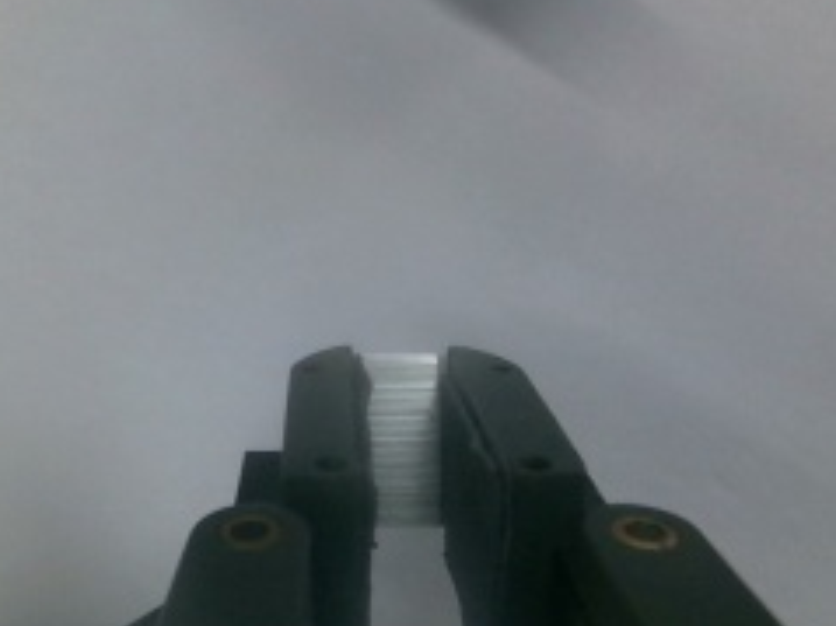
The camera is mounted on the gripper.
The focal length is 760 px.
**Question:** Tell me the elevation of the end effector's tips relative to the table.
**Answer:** approximately 2.4 cm

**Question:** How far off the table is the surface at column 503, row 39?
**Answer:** approximately 0.0 cm

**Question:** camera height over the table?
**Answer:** approximately 13.4 cm

